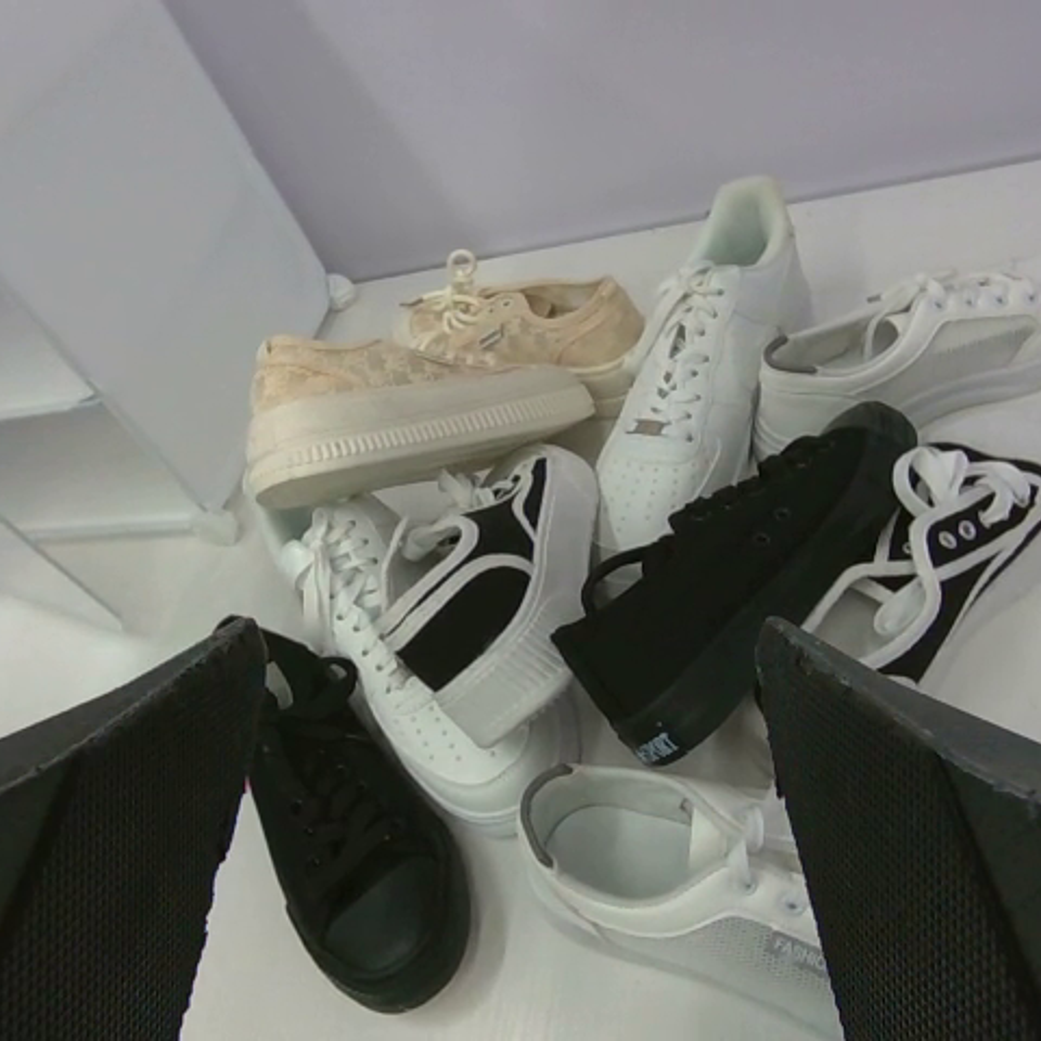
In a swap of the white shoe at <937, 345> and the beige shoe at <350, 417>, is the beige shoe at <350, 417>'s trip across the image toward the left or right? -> Right
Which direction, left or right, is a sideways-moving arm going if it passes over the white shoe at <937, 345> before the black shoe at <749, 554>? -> Left
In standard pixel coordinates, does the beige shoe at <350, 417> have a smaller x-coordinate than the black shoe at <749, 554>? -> Yes
